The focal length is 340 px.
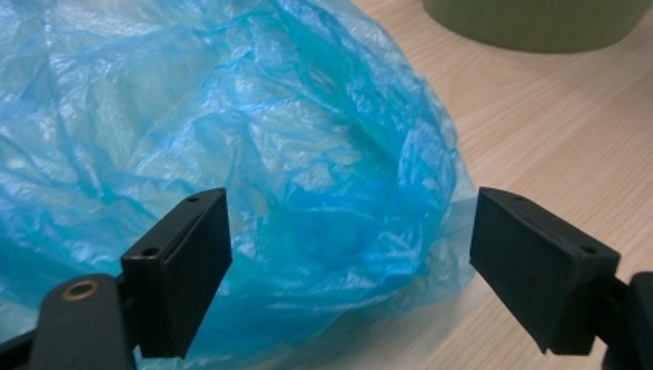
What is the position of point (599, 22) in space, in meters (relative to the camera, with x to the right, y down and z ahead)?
(0.184, -0.110, 0.223)

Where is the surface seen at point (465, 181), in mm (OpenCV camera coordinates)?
(70, -2, 167)

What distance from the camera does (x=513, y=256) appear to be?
8.0cm

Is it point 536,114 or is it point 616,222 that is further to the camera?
point 536,114

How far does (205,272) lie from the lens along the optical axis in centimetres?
8.1

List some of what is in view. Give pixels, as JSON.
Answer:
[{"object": "bag", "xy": [254, 145]}]

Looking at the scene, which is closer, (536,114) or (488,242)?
(488,242)

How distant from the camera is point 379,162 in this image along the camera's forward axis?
0.552ft

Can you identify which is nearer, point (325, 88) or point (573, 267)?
point (573, 267)

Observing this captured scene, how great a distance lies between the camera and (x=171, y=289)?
0.216 feet

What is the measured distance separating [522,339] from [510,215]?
7.3cm

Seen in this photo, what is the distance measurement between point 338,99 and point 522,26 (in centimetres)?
14.9

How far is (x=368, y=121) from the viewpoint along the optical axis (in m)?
0.179

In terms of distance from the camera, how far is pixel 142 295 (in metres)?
0.065

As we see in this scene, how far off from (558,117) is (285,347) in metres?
0.198

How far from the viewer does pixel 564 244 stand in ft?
0.218

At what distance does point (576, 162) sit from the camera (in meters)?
0.176

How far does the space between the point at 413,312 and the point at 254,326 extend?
0.061m
